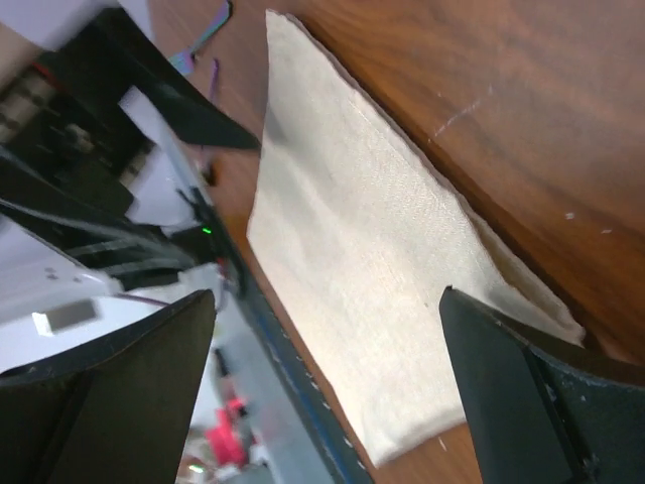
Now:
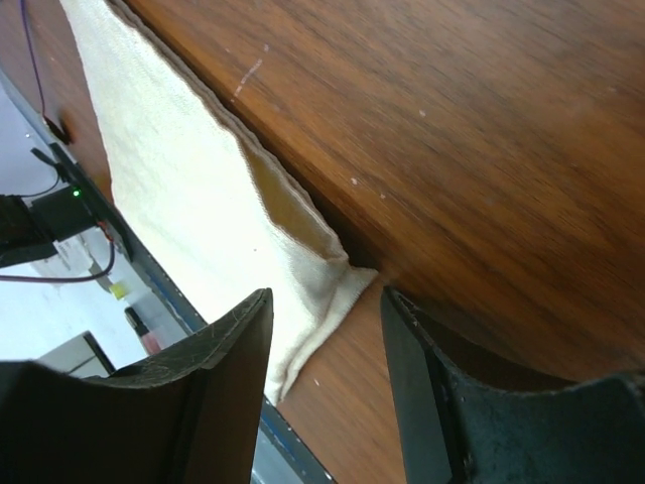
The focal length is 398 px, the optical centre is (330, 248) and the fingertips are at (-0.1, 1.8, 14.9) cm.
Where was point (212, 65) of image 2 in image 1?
[415, 109]
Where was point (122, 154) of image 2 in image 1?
[275, 193]
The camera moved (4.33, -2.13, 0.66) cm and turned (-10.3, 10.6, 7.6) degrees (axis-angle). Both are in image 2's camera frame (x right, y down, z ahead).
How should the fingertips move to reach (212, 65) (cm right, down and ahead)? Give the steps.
Match in image 1: (415, 109)
Lens distortion: small
Without the rotation = (415, 109) rotated by (10.3, -10.6, -7.6) degrees = (319, 20)
Parallax in x = 319 - 212 = 107 px
Pixels from centre = 319 - 330 = -11 px
Depth = (focal length * move right - pixels from centre * move ahead) / parallax = (398 * 4.33 - (-11) * 0.66) / 107 = (1723.34 - (-7.26)) / 107 = 1730.6 / 107 = 16.2 cm
Right of the camera = (x - centre x) * depth / focal length = (212 - 330) * 16.2 / 398 = -4.8 cm
Down from the camera = (y - centre y) * depth / focal length = (65 - 248) * 16.2 / 398 = -7.4 cm
Offset = (right, down, depth) - fingertips = (-4.8, -7.4, 16.2) - (-0.1, 1.8, 14.9) = (-4.7, -9.2, 1.3) cm
Is that point where the fingertips would close? no
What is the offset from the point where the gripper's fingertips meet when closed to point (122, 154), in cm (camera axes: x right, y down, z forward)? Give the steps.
Match in image 1: (275, 193)
Lens distortion: small
Without the rotation = (275, 193) rotated by (10.3, -10.6, -7.6) degrees = (180, 127)
Parallax in x = 180 - 122 = 58 px
Pixels from centre = 180 - 330 = -150 px
Depth = (focal length * move right - pixels from centre * move ahead) / parallax = (398 * 4.33 - (-150) * 0.66) / 58 = (1723.34 - (-99)) / 58 = 1822.34 / 58 = 31.4 cm
Right of the camera: about -16.6 cm
Down from the camera: about -7.5 cm
Offset = (right, down, depth) - fingertips = (-16.6, -7.5, 31.4) - (-0.1, 1.8, 14.9) = (-16.5, -9.3, 16.5) cm
Is that point where the fingertips would close? no
